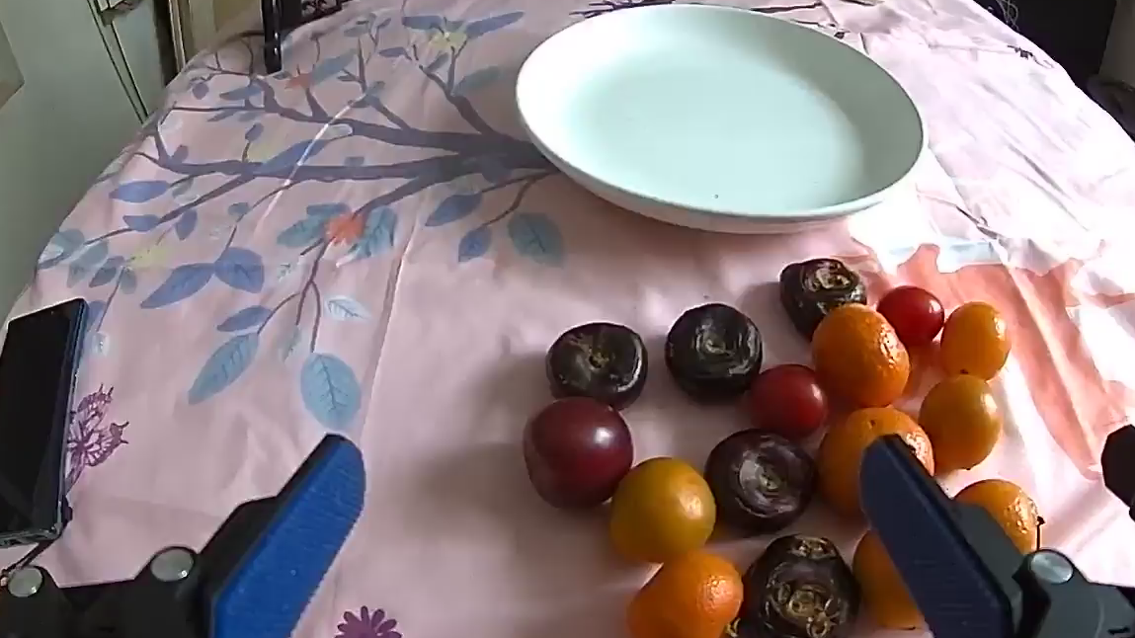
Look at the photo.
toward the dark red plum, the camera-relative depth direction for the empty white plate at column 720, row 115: closer
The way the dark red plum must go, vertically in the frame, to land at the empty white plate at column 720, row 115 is up.
